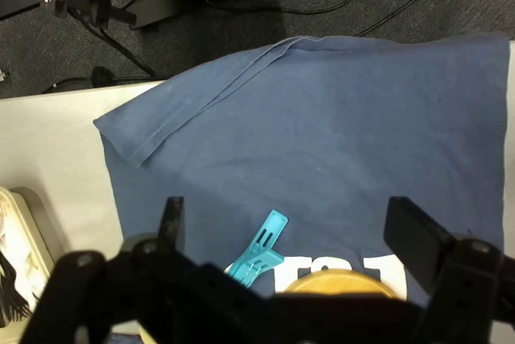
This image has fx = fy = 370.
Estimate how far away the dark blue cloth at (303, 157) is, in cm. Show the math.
True size: about 44.9 cm
Edges: (106, 160), (503, 155)
Apparent size = sqrt((503 - 106)^2 + (160 - 155)^2) = 397 px
Distance from the camera = focal length * true size / apparent size = 370 * 44.9 / 397 = 41.8 cm
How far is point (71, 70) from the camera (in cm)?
122.6
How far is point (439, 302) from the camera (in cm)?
8.3
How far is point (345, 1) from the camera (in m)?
1.06
